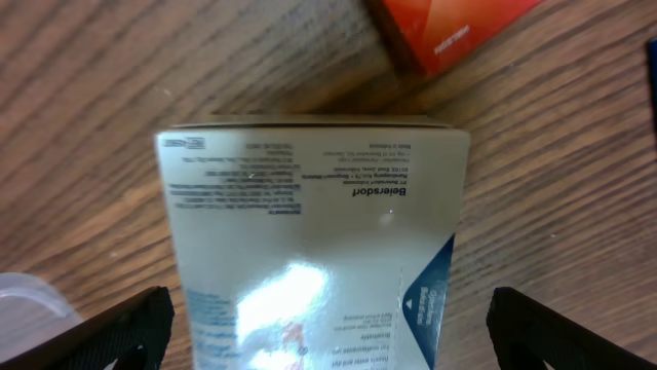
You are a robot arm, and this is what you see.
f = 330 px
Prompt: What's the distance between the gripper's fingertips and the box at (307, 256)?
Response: 1.5 cm.

